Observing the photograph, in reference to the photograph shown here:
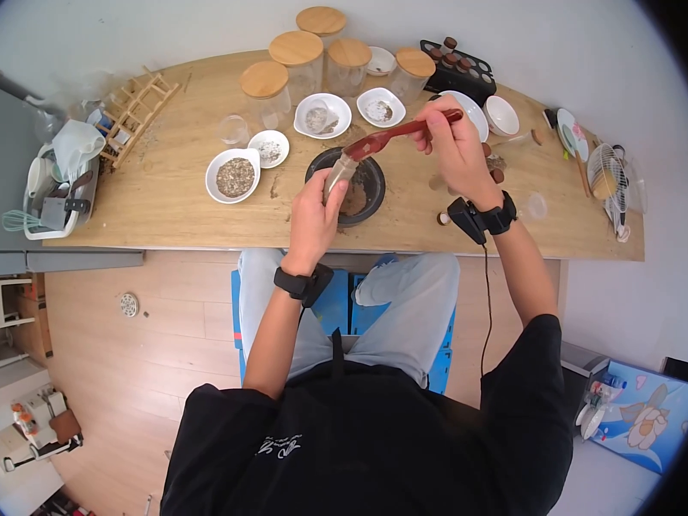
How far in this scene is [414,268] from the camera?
68.3 cm

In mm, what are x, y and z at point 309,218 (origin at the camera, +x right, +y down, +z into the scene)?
(-45, -52, 342)

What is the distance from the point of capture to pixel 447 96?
22.0 cm

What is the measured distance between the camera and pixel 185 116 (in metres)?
0.492

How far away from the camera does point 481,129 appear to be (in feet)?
1.678

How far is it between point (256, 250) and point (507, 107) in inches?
29.87

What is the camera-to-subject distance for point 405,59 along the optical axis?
41.4 centimetres

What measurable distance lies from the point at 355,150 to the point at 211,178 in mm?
320

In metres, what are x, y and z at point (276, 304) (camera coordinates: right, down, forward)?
(-0.093, 0.064, 0.357)

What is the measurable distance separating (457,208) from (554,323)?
22.7 cm

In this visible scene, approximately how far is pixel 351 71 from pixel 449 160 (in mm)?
356

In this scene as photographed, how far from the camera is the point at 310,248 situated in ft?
1.153

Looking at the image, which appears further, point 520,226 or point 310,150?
point 310,150

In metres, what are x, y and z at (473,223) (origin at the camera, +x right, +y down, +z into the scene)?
(0.173, -0.045, 0.319)

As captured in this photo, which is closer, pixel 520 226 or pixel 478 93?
pixel 520 226

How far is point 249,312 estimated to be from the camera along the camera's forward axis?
55.6cm

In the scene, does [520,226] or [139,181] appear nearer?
[520,226]

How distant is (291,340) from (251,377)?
3.21 inches

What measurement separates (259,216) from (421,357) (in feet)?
1.560

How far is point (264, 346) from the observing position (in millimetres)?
349

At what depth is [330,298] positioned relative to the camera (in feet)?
3.596
